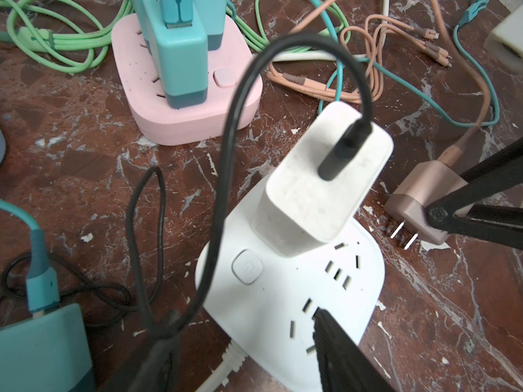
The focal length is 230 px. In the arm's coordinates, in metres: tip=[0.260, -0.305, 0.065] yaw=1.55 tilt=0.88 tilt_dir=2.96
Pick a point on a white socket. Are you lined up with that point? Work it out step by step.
White socket: at (293, 307)
Where the gripper would land if it went straight down: (236, 319)
Offset right in the image: about 0.031 m
Offset up in the image: about 0.005 m
Image right, in the arm's axes = (cos(yaw), sin(yaw)) = (cos(1.55), sin(1.55)) = (0.021, 1.000)
Image up, in the arm's axes = (-sin(yaw), cos(yaw)) = (-1.000, 0.021)
Move = offset right * image right + offset up * image up = 0.031 * (0.021, 1.000) + 0.005 * (-1.000, 0.021) = (-0.004, 0.031) m
Goal = tip + move = (0.260, -0.305) + (-0.004, 0.031) = (0.256, -0.274) m
Length of the move = sqrt((-0.004)^2 + 0.031^2) = 0.031 m
Lined up (within 0.02 m)? 0.031 >= 0.02, so no
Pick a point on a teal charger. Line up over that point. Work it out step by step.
Teal charger: at (22, 354)
Where the gripper would land if it went straight down: (236, 319)
Offset right in the image: about -0.093 m
Offset up in the image: about -0.010 m
Image right, in the arm's axes = (cos(yaw), sin(yaw)) = (cos(1.55), sin(1.55)) = (0.021, 1.000)
Image up, in the arm's axes = (-sin(yaw), cos(yaw)) = (-1.000, 0.021)
Move = offset right * image right + offset up * image up = -0.093 * (0.021, 1.000) + (-0.010) * (-1.000, 0.021) = (0.008, -0.093) m
Goal = tip + move = (0.260, -0.305) + (0.008, -0.093) = (0.268, -0.398) m
Length of the move = sqrt(0.008^2 + (-0.093)^2) = 0.093 m
Lined up before moving (within 0.02 m)? 0.093 >= 0.02, so no
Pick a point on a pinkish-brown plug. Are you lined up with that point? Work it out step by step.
Pinkish-brown plug: at (417, 205)
Where the gripper would land if it went straight down: (236, 319)
Offset right in the image: about 0.134 m
Offset up in the image: about 0.066 m
Image right, in the arm's axes = (cos(yaw), sin(yaw)) = (cos(1.55), sin(1.55)) = (0.021, 1.000)
Image up, in the arm's axes = (-sin(yaw), cos(yaw)) = (-1.000, 0.021)
Move = offset right * image right + offset up * image up = 0.134 * (0.021, 1.000) + 0.066 * (-1.000, 0.021) = (-0.063, 0.135) m
Goal = tip + move = (0.260, -0.305) + (-0.063, 0.135) = (0.197, -0.170) m
Length of the move = sqrt((-0.063)^2 + 0.135^2) = 0.149 m
Lined up (within 0.02 m)? 0.149 >= 0.02, so no
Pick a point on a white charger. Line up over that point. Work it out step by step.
White charger: at (321, 184)
Where the gripper would land if it went straight down: (236, 319)
Offset right in the image: about 0.022 m
Offset up in the image: about 0.045 m
Image right, in the arm's axes = (cos(yaw), sin(yaw)) = (cos(1.55), sin(1.55)) = (0.021, 1.000)
Image up, in the arm's axes = (-sin(yaw), cos(yaw)) = (-1.000, 0.021)
Move = offset right * image right + offset up * image up = 0.022 * (0.021, 1.000) + 0.045 * (-1.000, 0.021) = (-0.045, 0.023) m
Goal = tip + move = (0.260, -0.305) + (-0.045, 0.023) = (0.215, -0.282) m
Length of the move = sqrt((-0.045)^2 + 0.023^2) = 0.051 m
Lined up before moving (within 0.02 m)? 0.051 >= 0.02, so no
